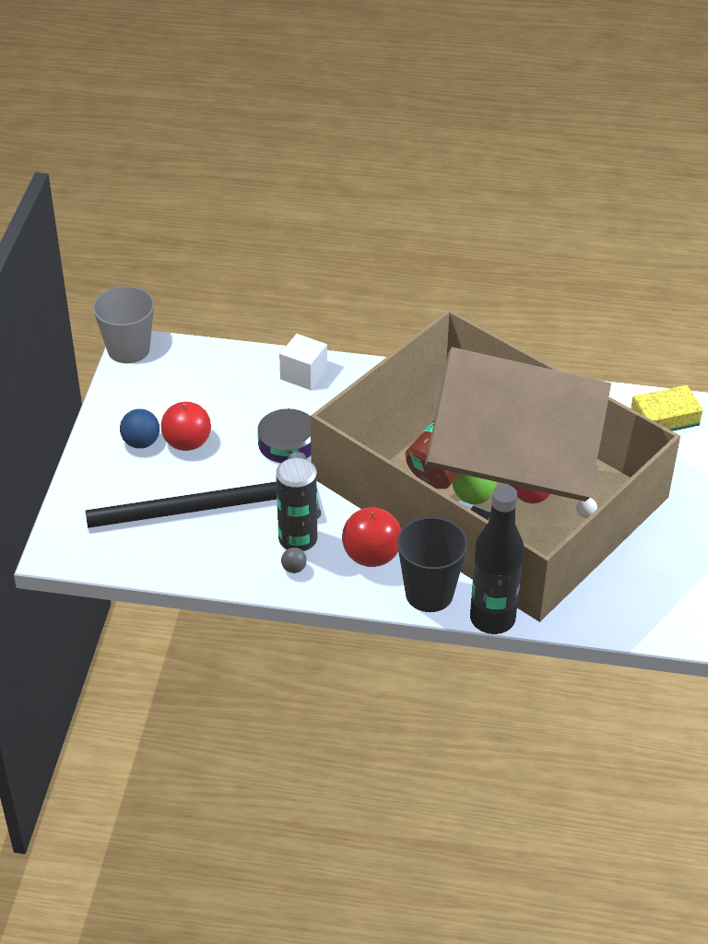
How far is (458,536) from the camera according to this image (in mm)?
2221

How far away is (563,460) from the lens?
225.8 centimetres

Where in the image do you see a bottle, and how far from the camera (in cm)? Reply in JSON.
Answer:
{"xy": [498, 566], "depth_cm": 212.9}

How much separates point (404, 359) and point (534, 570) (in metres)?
0.424

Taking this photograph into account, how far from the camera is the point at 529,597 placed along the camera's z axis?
2.222 metres

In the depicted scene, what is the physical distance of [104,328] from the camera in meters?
2.536

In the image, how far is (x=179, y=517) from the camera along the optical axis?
2.365 metres

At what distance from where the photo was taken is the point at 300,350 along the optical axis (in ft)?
8.307

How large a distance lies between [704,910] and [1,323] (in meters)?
1.418

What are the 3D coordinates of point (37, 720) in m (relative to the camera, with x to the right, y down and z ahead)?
(-0.508, 0.398, 2.755)

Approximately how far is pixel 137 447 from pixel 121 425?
0.039 m

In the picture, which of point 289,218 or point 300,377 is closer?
point 300,377

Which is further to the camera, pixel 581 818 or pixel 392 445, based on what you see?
pixel 581 818

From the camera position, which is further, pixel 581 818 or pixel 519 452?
pixel 581 818

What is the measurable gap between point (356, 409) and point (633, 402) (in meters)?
0.412

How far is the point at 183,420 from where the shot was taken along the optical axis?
2412 mm

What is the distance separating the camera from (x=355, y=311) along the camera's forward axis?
374.4 cm

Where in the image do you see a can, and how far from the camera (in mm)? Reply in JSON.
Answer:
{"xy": [297, 503], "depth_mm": 2249}

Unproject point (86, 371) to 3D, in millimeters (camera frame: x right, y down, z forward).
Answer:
(-561, -210, 3600)
